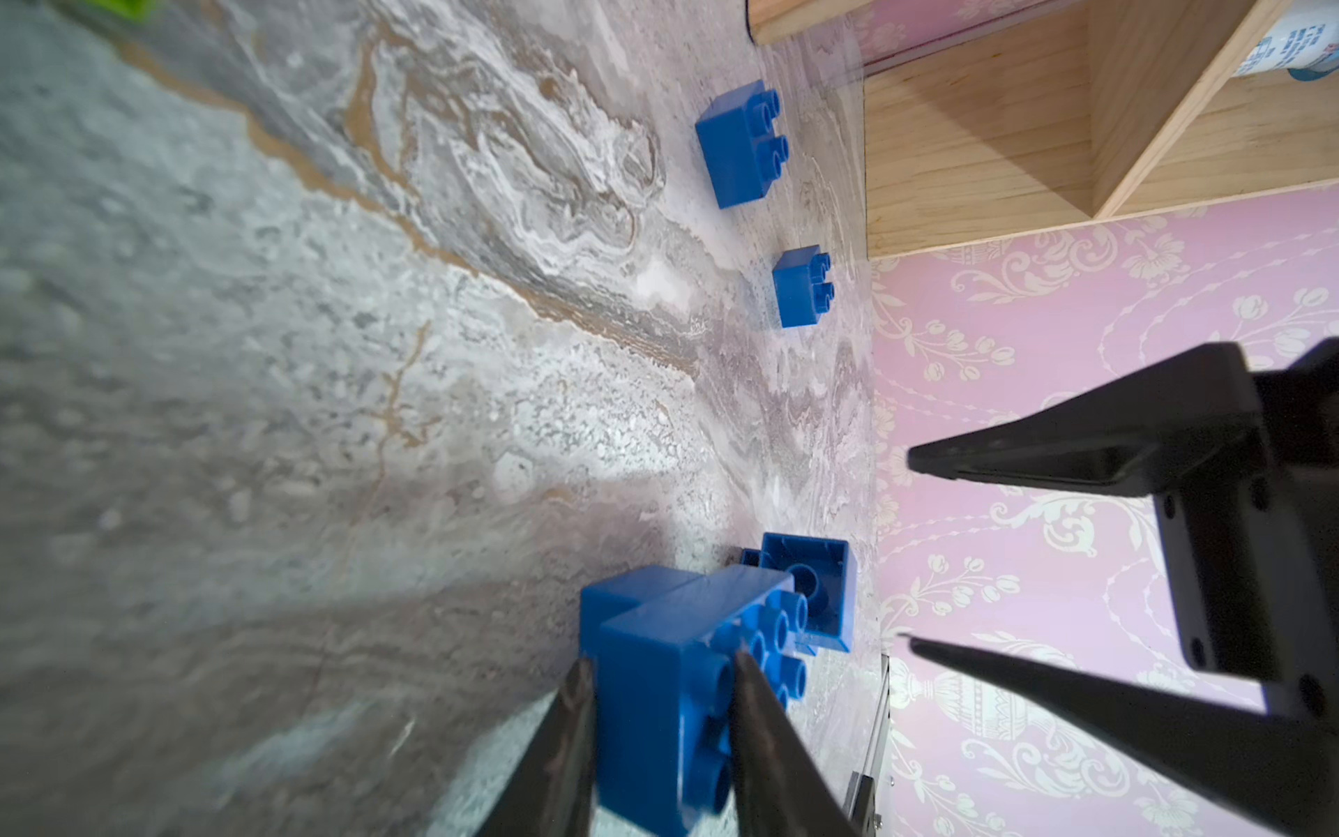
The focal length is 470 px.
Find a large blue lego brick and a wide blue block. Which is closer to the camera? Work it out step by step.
Large blue lego brick: at (746, 152), depth ~ 17.6 cm
Wide blue block: at (806, 291), depth ~ 24.9 cm
Compare the depths: 17.6 < 24.9
Closer: large blue lego brick
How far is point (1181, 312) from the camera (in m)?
0.498
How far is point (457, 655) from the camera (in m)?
0.087
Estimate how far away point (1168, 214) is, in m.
0.501
